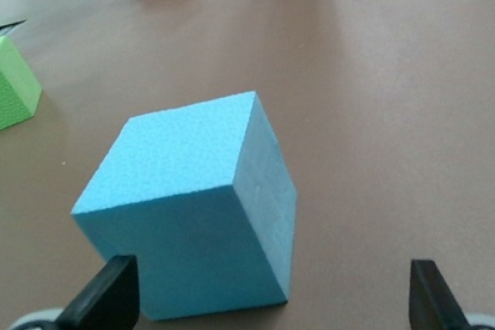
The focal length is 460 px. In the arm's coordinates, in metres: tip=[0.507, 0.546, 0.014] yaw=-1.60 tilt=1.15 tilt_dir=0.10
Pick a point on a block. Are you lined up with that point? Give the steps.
Block: at (194, 212)
Spot straight below the gripper: (298, 309)
Gap right in the picture ≈ -0.020 m
Gap up in the picture ≈ 0.003 m
Picture right, in the arm's axes = (cos(yaw), sin(yaw)) = (cos(-1.60), sin(-1.60)) = (-0.029, -1.000)
Picture up, in the arm's axes = (-sin(yaw), cos(yaw)) = (1.000, -0.029)
Move = gap right × picture right + gap up × picture up = -0.020 × (-0.029, -1.000) + 0.003 × (1.000, -0.029) = (0.004, 0.020) m
Target = tip + move = (0.507, 0.546) + (0.004, 0.020) = (0.511, 0.566) m
Length of the move = √(0.004² + 0.020²) = 0.02040 m
Lined up (within 0.02 m)? 0.02040 ≥ 0.02, so no
